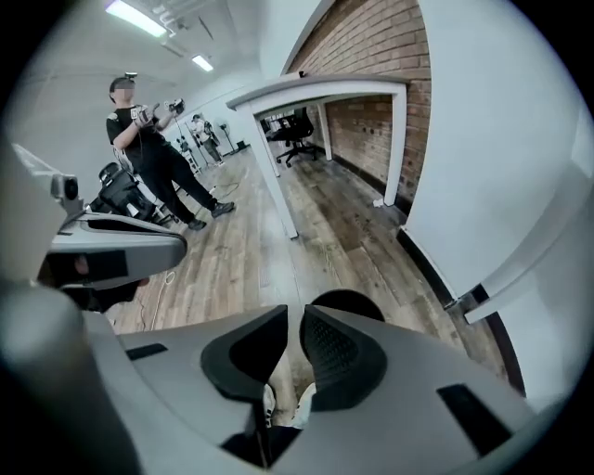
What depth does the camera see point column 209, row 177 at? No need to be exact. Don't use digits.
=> one hundred fifteen inches
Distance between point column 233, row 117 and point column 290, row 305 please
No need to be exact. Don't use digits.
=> two hundred twenty-three inches
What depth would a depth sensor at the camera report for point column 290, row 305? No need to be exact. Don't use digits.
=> twenty-four inches
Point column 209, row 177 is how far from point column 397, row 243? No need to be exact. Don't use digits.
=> one hundred forty-eight inches
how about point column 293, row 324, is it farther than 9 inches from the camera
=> yes
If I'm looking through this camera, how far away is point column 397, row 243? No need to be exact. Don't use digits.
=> twenty-six inches
